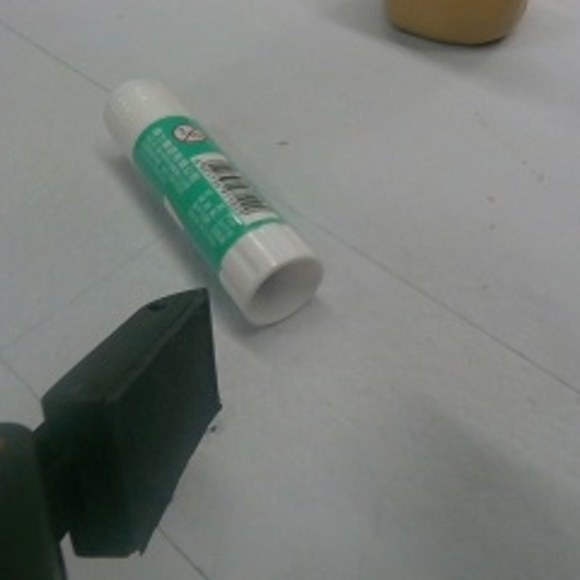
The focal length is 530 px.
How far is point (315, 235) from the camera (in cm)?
17.2
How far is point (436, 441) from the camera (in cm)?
13.5
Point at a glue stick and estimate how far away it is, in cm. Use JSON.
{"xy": [257, 254], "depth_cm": 13.6}
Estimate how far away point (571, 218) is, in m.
0.182
